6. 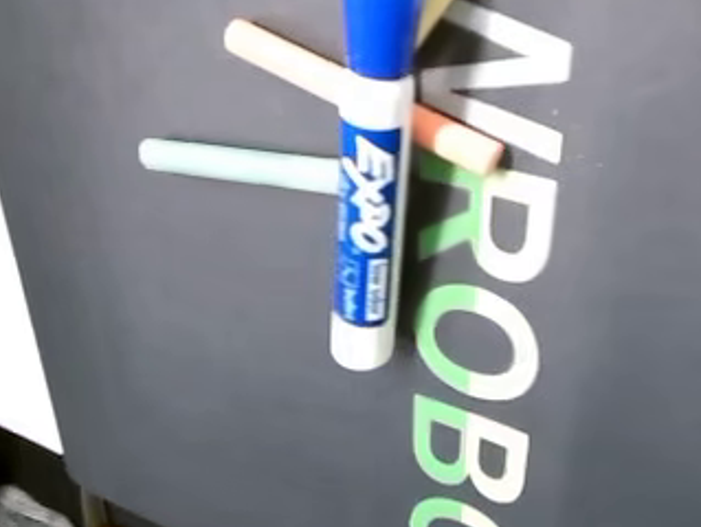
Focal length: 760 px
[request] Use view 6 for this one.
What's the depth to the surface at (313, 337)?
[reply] The depth is 255 millimeters.
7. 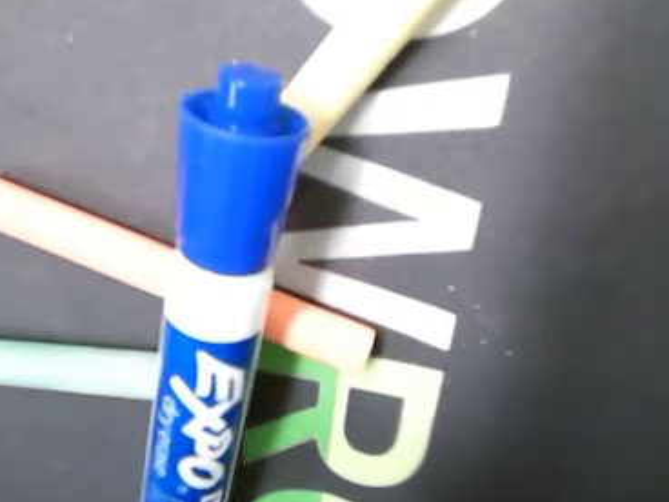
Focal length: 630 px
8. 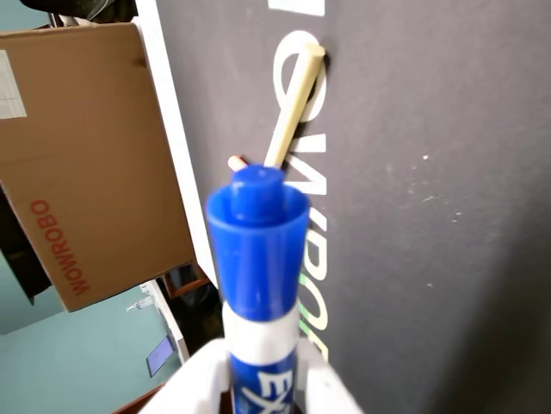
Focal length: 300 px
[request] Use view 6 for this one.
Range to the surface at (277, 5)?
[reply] The surface at (277, 5) sits about 206 millimeters away.
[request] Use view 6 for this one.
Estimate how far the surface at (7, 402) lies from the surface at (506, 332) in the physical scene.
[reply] Best guess: 261 millimeters.
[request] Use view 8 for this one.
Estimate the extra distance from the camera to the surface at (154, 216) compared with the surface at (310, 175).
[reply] The surface at (154, 216) is 342 millimeters farther back.
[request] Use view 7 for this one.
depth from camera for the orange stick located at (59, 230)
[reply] That's 112 millimeters.
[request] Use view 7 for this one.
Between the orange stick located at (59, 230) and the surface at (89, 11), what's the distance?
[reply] Straight line: 38 millimeters.
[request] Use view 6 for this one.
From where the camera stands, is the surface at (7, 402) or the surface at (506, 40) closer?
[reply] Closer: the surface at (506, 40)
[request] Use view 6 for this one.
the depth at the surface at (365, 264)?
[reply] Estimated at 201 millimeters.
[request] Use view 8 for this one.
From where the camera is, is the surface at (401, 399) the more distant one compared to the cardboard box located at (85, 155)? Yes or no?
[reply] no
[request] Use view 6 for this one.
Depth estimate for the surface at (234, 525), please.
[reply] Depth: 328 millimeters.
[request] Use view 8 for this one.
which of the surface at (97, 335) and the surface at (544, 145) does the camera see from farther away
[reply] Farther: the surface at (97, 335)
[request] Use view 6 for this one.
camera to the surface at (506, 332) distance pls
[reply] Depth: 212 millimeters.
